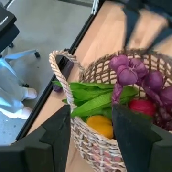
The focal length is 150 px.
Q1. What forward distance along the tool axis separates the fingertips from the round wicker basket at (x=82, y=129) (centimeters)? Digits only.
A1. 16.2

